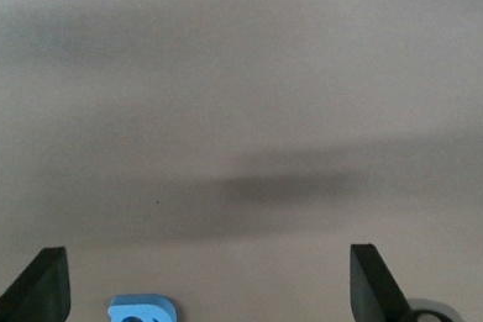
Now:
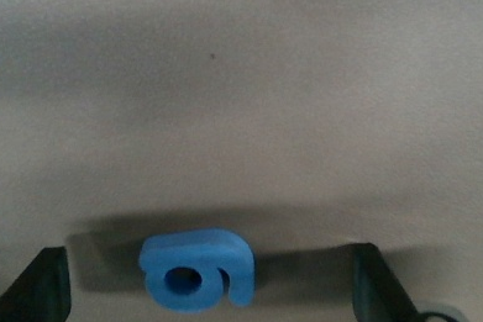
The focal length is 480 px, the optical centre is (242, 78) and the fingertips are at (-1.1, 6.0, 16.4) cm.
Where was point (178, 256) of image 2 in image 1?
[131, 310]
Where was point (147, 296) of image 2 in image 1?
out of view
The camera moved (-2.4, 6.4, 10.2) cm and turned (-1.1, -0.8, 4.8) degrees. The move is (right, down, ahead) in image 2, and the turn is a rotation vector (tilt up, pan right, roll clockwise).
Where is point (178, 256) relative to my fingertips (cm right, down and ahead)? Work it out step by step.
Match in image 1: (131, 310)
Lens distortion: too large to triangulate
Depth: about 13.7 cm
Right of the camera = (x - centre x) * depth / focal length = (178 - 242) * 13.7 / 480 = -1.8 cm
Down from the camera = (y - centre y) * depth / focal length = (256 - 78) * 13.7 / 480 = 5.1 cm
From the fingertips = (right, down, depth) - fingertips = (-1.8, 5.1, 13.7) - (-1.1, 6.0, 16.4) = (-0.7, -0.9, -2.7) cm
Between the fingers? maybe
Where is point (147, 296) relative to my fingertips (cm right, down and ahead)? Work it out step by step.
Match in image 1: out of view, so can't triangulate
Depth: about 15.2 cm
Right of the camera = (x - centre x) * depth / focal length = (147 - 242) * 15.2 / 480 = -3.0 cm
Down from the camera = (y - centre y) * depth / focal length = (296 - 78) * 15.2 / 480 = 6.9 cm
From the fingertips = (right, down, depth) - fingertips = (-3.0, 6.9, 15.2) - (-1.1, 6.0, 16.4) = (-1.9, 0.9, -1.2) cm
Between the fingers? yes
